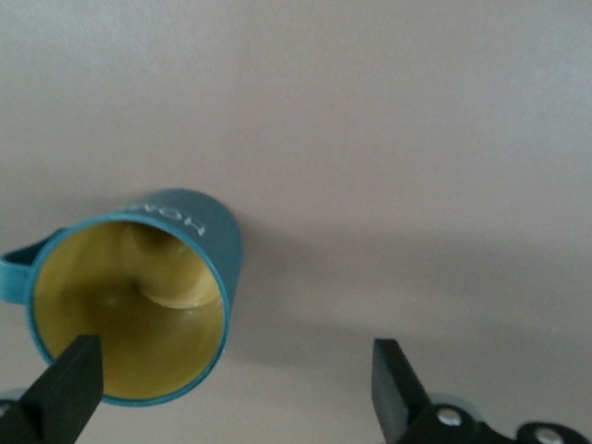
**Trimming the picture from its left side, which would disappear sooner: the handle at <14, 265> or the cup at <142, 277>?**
the handle

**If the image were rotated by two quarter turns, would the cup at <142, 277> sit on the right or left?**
right

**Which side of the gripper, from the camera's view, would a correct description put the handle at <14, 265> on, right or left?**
left

